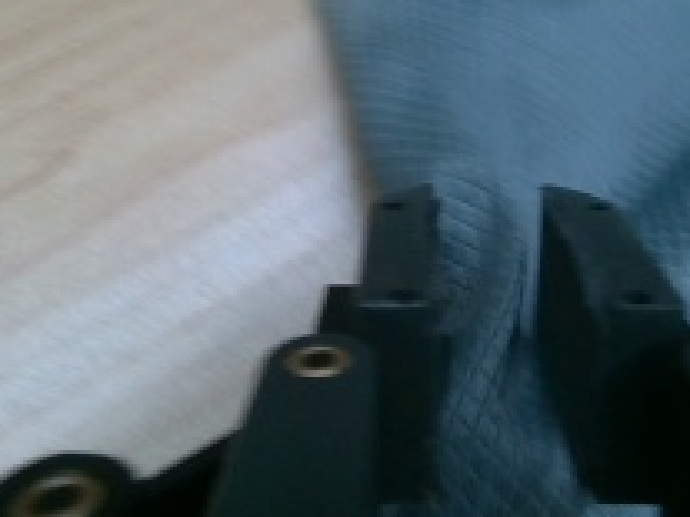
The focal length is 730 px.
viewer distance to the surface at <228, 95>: 0.149 m
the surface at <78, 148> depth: 0.144 m
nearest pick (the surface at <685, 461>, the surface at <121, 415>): the surface at <685, 461>
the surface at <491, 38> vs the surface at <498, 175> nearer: the surface at <498, 175>
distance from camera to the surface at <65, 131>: 0.146 m
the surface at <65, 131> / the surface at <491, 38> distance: 0.089 m
